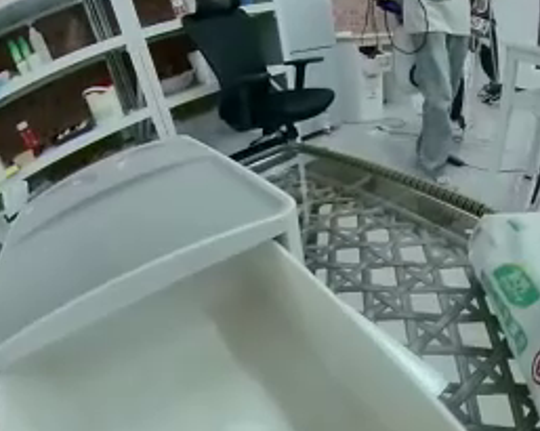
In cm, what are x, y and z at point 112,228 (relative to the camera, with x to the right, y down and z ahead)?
(-10.3, 0.4, 19.9)

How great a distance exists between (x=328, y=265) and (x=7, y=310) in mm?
249

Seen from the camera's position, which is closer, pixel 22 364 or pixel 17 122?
pixel 22 364

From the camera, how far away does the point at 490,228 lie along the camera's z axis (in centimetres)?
20.6

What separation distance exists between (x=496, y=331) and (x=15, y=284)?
0.33m

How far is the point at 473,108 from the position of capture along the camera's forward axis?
130.36 inches

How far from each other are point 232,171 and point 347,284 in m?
0.13

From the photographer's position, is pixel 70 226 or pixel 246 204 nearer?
pixel 246 204

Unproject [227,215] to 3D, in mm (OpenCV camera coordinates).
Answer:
(-23, 0, 182)

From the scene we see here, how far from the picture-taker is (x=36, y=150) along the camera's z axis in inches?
65.32

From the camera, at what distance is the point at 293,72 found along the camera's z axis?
2355 mm

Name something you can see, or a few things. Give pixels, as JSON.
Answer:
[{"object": "box", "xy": [412, 413]}]

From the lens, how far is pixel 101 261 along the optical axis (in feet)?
0.54

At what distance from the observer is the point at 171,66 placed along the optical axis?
232.8cm

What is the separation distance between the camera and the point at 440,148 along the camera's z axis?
5.982 feet

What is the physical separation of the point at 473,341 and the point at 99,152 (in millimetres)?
2535

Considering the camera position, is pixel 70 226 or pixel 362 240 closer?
pixel 70 226

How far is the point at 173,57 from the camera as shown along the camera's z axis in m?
2.32
